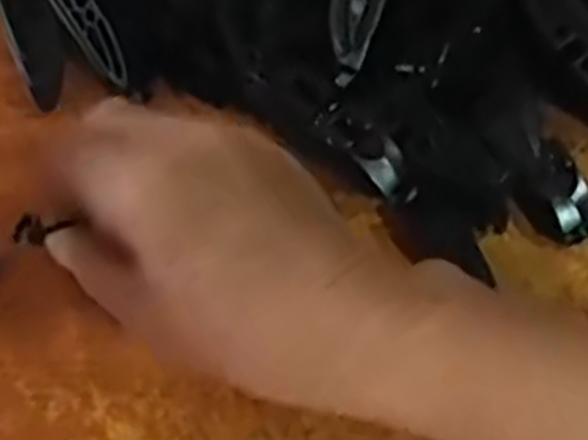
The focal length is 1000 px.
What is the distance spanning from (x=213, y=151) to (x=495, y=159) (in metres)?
0.102

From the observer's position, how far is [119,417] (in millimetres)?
346

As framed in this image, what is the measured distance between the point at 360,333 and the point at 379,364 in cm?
1.0

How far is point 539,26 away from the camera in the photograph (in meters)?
0.363

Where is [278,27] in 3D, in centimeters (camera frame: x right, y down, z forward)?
(-0.5, -6.7, 34.9)

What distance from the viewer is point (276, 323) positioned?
0.286 m

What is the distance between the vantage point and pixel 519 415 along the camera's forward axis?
265 mm

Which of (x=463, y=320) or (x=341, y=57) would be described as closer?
(x=463, y=320)

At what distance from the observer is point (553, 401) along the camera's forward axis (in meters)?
0.262

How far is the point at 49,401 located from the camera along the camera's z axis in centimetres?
34.7

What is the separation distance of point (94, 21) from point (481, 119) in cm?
14.9

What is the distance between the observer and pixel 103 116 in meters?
0.324

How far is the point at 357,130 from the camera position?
0.346 m

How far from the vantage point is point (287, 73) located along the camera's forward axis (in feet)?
1.147

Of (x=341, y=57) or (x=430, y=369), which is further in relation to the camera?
(x=341, y=57)

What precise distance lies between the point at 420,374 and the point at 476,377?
1.5 centimetres

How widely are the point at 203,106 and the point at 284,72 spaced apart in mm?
47

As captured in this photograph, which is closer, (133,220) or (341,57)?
(133,220)

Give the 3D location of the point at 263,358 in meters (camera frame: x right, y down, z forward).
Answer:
(-0.009, 0.040, 0.288)

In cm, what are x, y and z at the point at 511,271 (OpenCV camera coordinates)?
(8.0, 1.9, 36.6)
